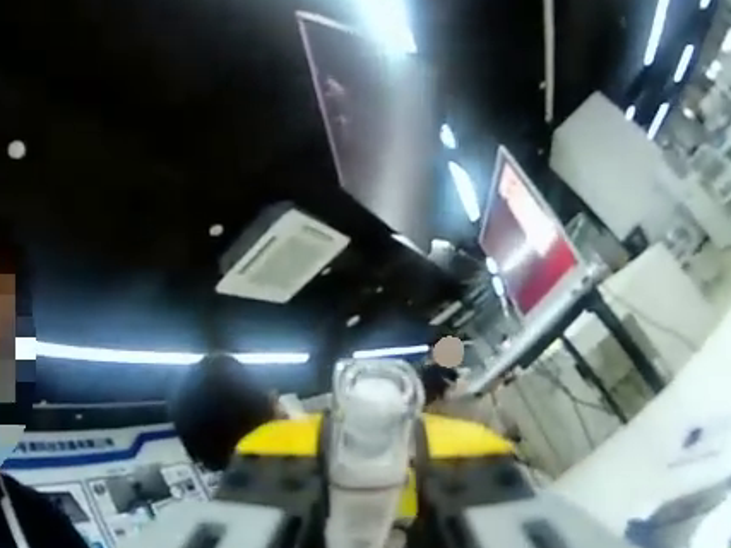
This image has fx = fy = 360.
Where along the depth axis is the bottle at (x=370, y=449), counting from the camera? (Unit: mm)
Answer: Approx. 114 mm.
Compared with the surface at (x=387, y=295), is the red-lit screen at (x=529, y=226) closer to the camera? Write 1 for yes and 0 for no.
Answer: 1
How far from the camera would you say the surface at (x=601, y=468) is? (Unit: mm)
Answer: Approx. 286 mm.
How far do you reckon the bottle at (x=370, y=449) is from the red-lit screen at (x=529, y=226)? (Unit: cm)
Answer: Approx. 55.4 cm.
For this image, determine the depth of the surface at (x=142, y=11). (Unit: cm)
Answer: Approx. 108.3 cm.
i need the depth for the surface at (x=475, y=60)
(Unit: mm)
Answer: Approx. 2543 mm.
